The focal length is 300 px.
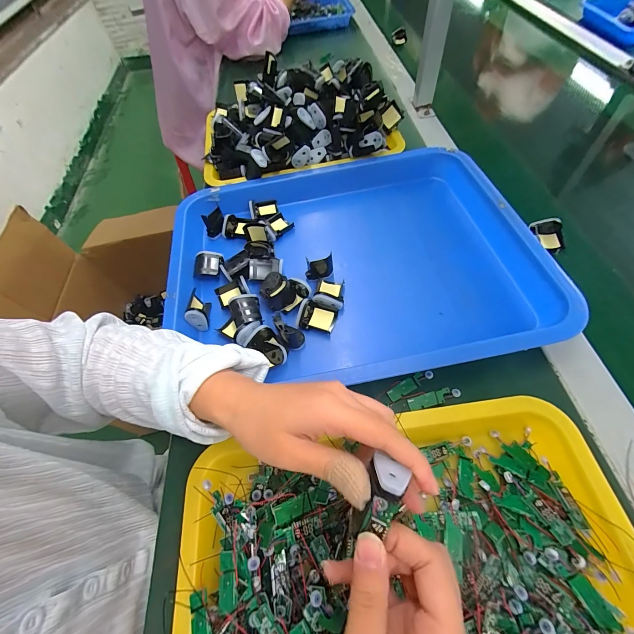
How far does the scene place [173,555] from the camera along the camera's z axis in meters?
0.254

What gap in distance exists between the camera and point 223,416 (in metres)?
0.204

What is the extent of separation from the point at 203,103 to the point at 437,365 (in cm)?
106.2

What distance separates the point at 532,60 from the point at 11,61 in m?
2.740

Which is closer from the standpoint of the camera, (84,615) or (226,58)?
(84,615)

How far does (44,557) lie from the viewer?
0.189 m

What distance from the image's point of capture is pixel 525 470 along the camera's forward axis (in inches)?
9.99

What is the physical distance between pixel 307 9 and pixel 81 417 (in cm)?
116.0

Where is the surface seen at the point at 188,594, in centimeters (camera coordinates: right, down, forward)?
(-9.2, 19.8, 21.4)

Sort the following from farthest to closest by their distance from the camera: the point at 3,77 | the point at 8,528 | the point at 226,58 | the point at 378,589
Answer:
1. the point at 3,77
2. the point at 226,58
3. the point at 8,528
4. the point at 378,589

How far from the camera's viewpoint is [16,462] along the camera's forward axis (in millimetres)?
196

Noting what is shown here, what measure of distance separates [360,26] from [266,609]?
116.2cm

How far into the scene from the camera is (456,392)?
0.991ft

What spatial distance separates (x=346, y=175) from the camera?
46.0 centimetres

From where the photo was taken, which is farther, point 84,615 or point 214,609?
point 214,609

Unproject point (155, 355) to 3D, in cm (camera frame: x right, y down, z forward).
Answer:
(-13.6, 3.2, 25.1)

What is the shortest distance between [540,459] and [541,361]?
10.4 cm

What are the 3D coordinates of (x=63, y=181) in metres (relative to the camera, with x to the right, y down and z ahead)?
(-1.536, -0.823, 1.821)

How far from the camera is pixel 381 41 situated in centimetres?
76.6

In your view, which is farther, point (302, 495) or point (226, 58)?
point (226, 58)

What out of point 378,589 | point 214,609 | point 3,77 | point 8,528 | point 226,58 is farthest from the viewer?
point 3,77

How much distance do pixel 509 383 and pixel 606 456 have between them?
0.090 meters

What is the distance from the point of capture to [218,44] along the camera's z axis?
0.780 m
